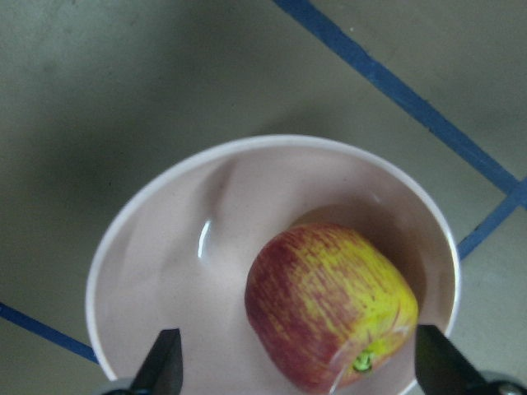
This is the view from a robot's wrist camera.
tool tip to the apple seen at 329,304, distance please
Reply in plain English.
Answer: The fingertips are 2.1 cm from the apple seen at 329,304.
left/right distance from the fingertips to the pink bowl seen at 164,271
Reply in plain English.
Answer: Should be 6.5 cm left.
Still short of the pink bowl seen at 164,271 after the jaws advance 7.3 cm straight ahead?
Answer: Nope.
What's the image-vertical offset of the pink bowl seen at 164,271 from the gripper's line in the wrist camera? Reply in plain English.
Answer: Offset is 1.5 cm up.
